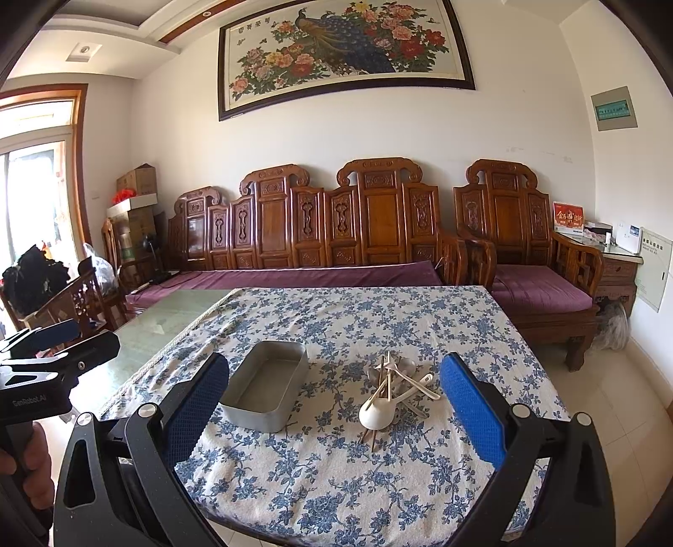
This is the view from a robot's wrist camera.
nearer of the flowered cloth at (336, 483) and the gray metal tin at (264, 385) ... the flowered cloth
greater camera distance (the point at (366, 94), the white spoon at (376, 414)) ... the point at (366, 94)
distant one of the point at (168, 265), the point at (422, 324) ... the point at (168, 265)
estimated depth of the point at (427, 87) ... 1.22m
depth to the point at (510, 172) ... 1.25m
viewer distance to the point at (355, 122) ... 1.42m
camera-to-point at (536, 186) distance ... 1.22m
